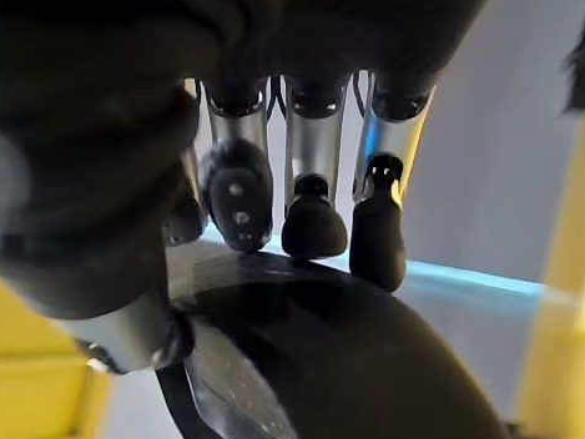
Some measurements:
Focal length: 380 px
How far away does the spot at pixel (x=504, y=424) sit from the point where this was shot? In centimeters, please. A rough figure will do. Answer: Approx. 10 centimeters.
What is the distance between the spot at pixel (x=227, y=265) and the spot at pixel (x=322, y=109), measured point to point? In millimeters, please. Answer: Approx. 51 millimeters.
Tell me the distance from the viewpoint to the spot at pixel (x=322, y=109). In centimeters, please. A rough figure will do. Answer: Approx. 11 centimeters.
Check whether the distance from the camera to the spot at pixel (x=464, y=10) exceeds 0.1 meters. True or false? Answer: False.
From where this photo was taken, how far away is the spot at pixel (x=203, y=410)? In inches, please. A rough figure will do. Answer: Approx. 6 inches.
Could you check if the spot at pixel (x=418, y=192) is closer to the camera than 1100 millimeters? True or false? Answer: True.
